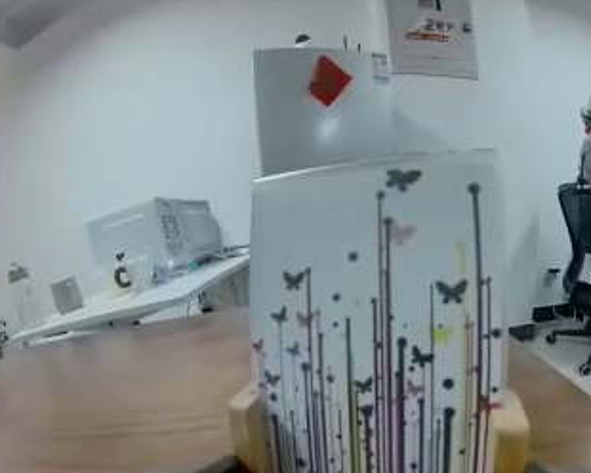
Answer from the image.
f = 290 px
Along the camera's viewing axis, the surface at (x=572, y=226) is 115.1 centimetres out.
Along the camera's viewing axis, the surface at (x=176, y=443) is 18.2 centimetres out.
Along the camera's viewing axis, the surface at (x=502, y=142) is 140.2 centimetres out.
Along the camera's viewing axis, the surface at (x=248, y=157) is 170.3 centimetres out.
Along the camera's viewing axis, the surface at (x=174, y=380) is 28.6 centimetres out.
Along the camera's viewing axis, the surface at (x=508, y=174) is 140.2 centimetres out.
